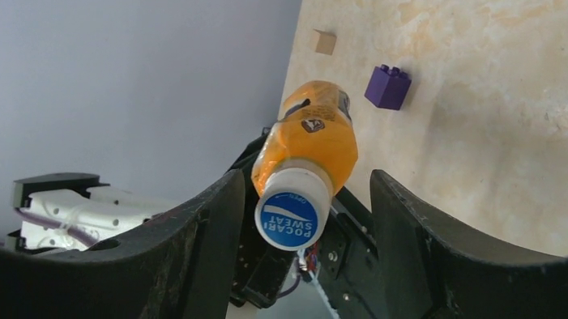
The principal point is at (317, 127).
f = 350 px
How far and in which direction is the orange bottle from the gripper's fingertips? Give it as x, y, z in cm using camera axes x right, y up, z forward.
=> (-0.2, 0.2, 1.6)
